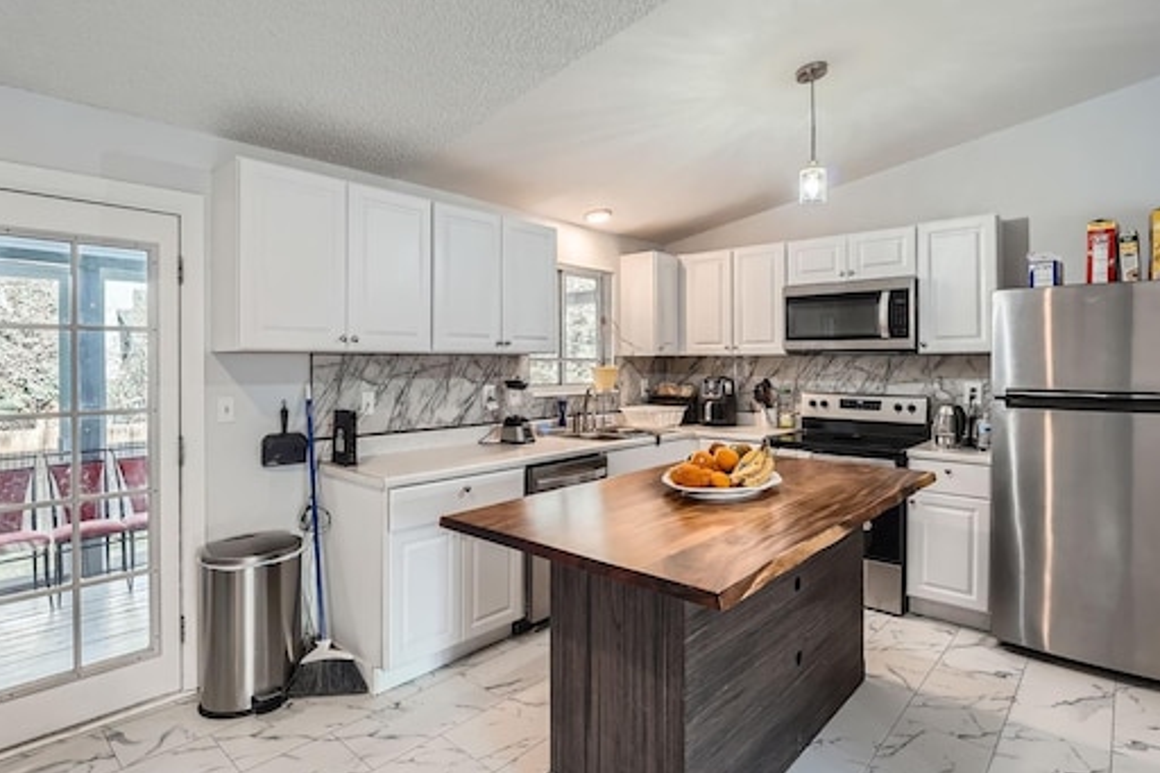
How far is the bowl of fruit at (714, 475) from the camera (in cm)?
222.5
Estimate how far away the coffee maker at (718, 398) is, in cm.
465.6
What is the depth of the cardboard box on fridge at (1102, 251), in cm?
302.7
